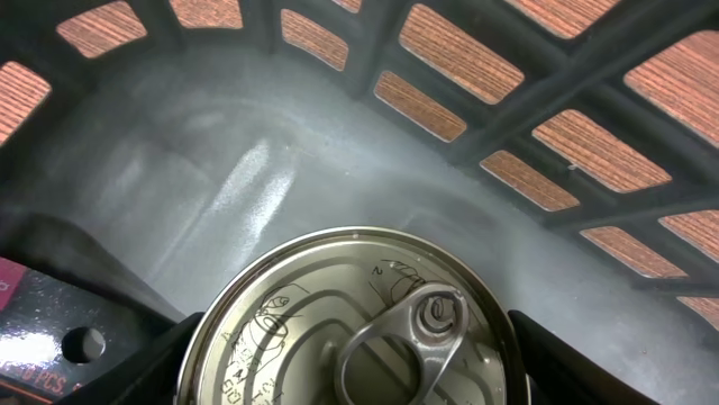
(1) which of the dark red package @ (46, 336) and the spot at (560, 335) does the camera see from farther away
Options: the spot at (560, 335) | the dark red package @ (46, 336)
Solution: the spot at (560, 335)
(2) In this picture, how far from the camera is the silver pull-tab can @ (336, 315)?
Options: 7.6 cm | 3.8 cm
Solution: 7.6 cm
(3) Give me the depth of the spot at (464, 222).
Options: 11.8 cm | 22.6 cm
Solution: 11.8 cm
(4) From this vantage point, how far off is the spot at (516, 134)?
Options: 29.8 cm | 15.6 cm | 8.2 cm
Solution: 8.2 cm
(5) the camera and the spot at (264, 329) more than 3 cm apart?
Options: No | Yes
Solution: Yes
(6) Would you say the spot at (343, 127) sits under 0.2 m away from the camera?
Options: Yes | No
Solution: Yes
